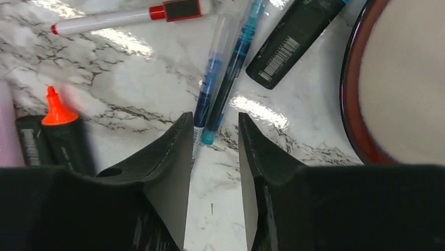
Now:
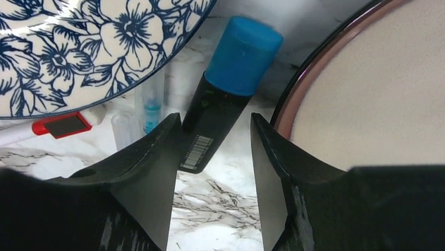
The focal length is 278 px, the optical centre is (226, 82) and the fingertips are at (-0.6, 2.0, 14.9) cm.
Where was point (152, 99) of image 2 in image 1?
out of view
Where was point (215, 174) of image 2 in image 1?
[280, 107]
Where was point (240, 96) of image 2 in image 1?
out of view
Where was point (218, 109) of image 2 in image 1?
[317, 8]
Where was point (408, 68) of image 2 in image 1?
out of view
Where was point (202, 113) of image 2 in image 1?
[301, 11]
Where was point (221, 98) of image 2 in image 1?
out of view
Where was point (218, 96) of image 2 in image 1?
out of view
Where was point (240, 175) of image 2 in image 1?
[303, 113]
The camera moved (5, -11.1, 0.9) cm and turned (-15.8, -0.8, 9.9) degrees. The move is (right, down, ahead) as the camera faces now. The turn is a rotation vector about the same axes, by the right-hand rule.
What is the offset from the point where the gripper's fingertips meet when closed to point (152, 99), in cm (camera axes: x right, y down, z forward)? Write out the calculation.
Same point in image 1: out of view, so can't triangulate
Depth by eye ~ 14.4 cm
Right of the camera = (x - centre x) * depth / focal length = (152 - 226) * 14.4 / 278 = -3.8 cm
Down from the camera = (y - centre y) * depth / focal length = (99 - 82) * 14.4 / 278 = 0.9 cm
From the fingertips = (right, down, depth) - fingertips = (-3.8, 0.9, 14.4) - (-0.6, 2.0, 14.9) = (-3.2, -1.1, -0.5) cm
Between the fingers? maybe
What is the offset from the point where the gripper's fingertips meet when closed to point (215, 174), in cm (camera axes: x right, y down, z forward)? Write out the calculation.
Same point in image 1: (280, 107)
Lens distortion: small
With the camera's turn undone = (280, 107) rotated by (15.8, 0.8, -9.9) degrees = (282, 20)
Disparity in y = 20 - 174 = -154 px
Pixels from centre = 20 - 82 = -62 px
Depth = (focal length * move down - pixels from centre * move ahead) / disparity = (278 * (-11.1) - (-62) * 0.9) / (-154) = (-3085.8 - (-55.8)) / (-154) = -3030 / (-154) = 19.7 cm
Right of the camera = (x - centre x) * depth / focal length = (215 - 226) * 19.7 / 278 = -0.8 cm
Down from the camera = (y - centre y) * depth / focal length = (174 - 82) * 19.7 / 278 = 6.5 cm
From the fingertips = (right, down, depth) - fingertips = (-0.8, 6.5, 19.7) - (-0.6, 2.0, 14.9) = (-0.2, 4.5, 4.8) cm
Between the fingers? no
